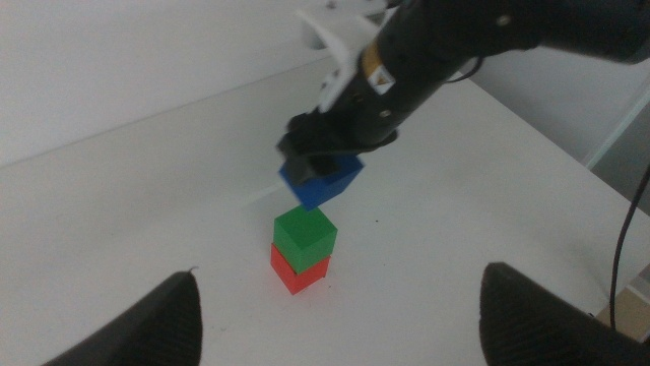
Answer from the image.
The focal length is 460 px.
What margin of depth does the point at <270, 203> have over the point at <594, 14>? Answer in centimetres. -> 41.9 centimetres
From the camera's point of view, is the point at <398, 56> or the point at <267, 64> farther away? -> the point at <267, 64>
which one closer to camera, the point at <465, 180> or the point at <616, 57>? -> the point at <616, 57>
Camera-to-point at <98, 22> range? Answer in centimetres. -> 56.8 centimetres
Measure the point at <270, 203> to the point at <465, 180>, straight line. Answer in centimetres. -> 29.5 centimetres
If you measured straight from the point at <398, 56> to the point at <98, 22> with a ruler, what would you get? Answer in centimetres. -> 46.3 centimetres
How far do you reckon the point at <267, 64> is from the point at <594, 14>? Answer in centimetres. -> 62.7 centimetres
